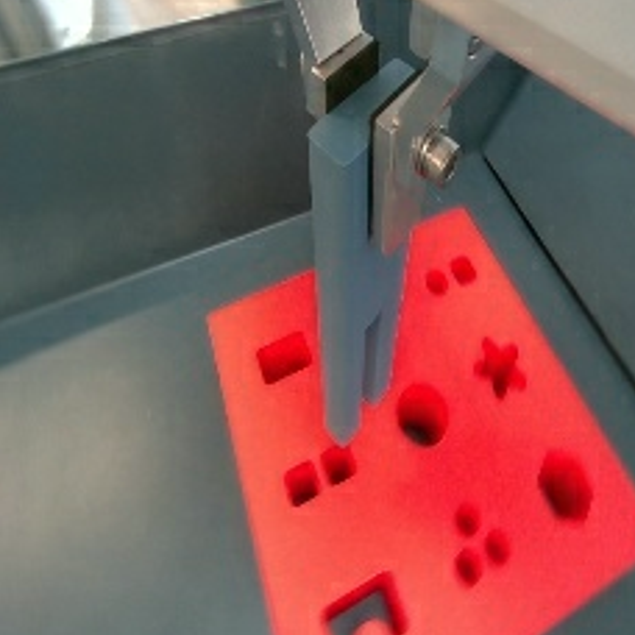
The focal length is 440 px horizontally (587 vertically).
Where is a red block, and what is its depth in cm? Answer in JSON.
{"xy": [480, 502], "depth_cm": 27.0}
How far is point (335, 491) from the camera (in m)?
0.27
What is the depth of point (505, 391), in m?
0.32
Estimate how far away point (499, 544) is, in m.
0.27
